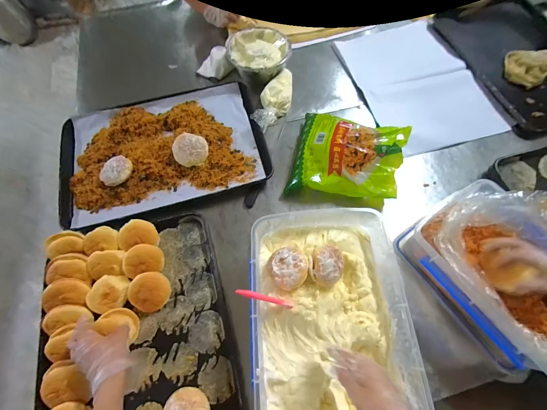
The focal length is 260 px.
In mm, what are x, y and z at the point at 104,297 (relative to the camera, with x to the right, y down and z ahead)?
(-378, 208, 573)

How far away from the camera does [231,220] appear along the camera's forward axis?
27.75 inches

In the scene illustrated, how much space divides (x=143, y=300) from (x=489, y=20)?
4.779ft

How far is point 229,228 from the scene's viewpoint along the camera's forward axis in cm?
69.8

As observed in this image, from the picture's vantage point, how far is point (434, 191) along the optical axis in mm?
727

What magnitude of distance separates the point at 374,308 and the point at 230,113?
69.5 cm

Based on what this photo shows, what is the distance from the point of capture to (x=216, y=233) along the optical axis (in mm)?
687

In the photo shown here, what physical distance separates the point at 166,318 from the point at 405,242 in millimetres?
616

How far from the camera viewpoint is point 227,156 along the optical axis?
0.762 metres

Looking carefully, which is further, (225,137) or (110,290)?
(225,137)

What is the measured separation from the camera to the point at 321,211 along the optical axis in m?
0.588

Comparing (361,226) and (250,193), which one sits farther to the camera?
(250,193)

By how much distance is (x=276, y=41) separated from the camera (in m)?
0.877

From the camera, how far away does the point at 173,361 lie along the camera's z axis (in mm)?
566

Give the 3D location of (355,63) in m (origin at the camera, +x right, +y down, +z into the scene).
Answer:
(0.286, -0.499, 0.898)

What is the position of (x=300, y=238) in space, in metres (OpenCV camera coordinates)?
(0.063, 0.079, 0.594)

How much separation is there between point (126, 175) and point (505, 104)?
1168 mm

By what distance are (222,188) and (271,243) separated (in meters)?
0.242

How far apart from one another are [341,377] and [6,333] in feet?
5.875

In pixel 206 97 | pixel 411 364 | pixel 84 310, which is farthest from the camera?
pixel 206 97

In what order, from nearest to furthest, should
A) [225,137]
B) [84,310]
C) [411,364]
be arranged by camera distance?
[411,364], [84,310], [225,137]

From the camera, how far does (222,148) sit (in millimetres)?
768
